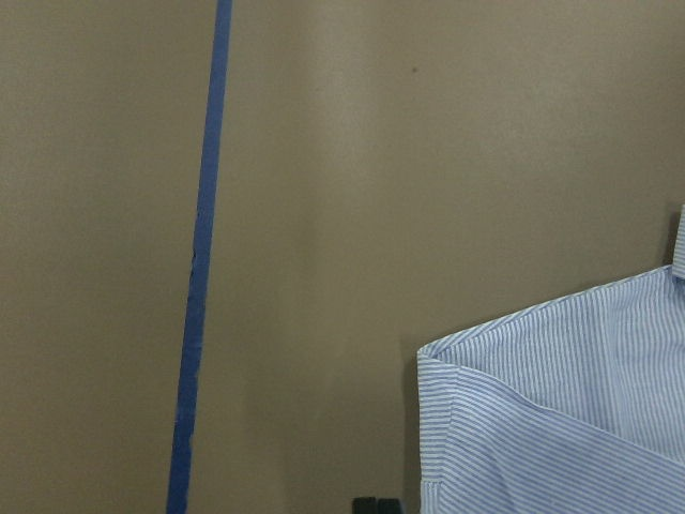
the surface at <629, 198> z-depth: 0.285 m
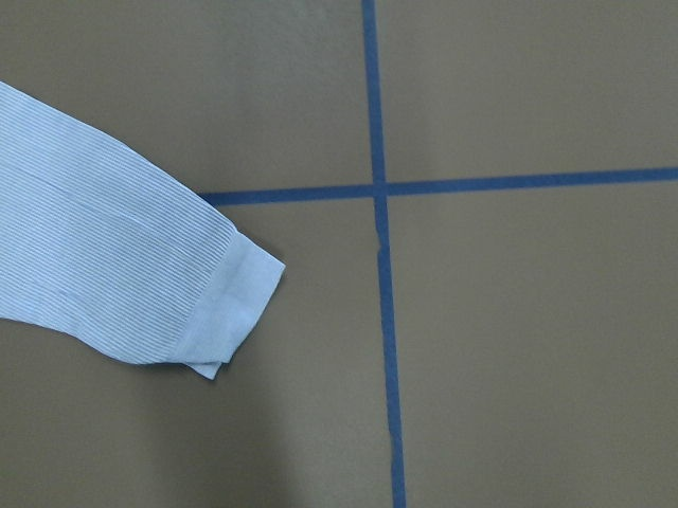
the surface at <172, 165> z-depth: 0.361 m
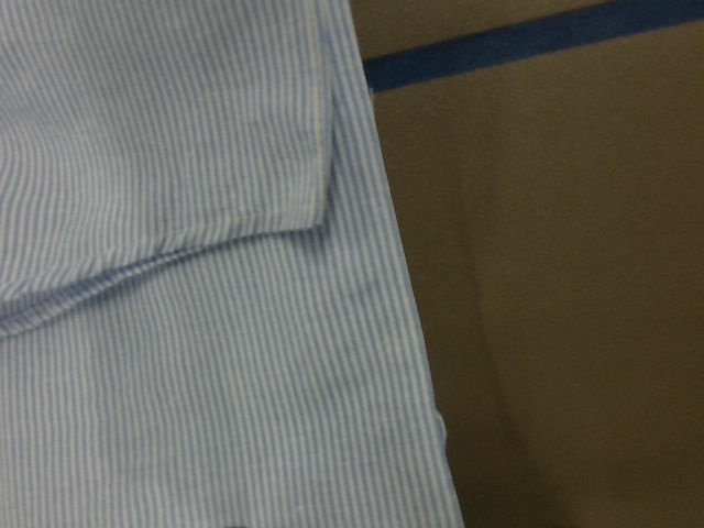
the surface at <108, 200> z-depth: 0.162 m
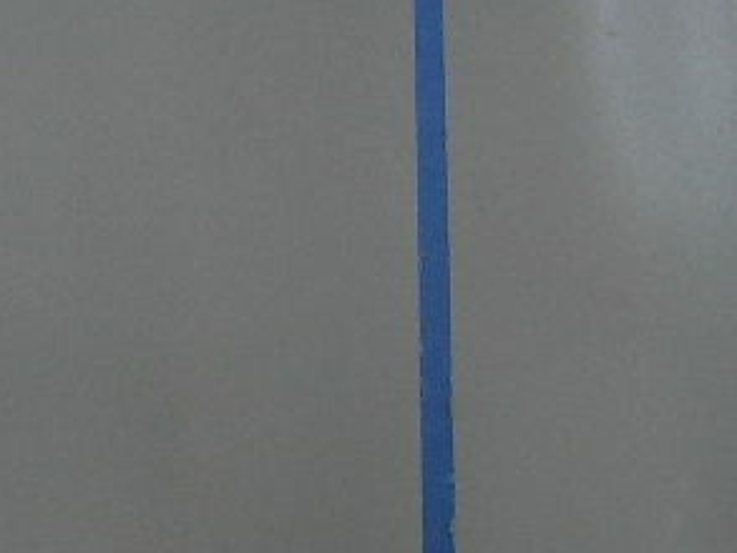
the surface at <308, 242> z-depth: 0.384 m
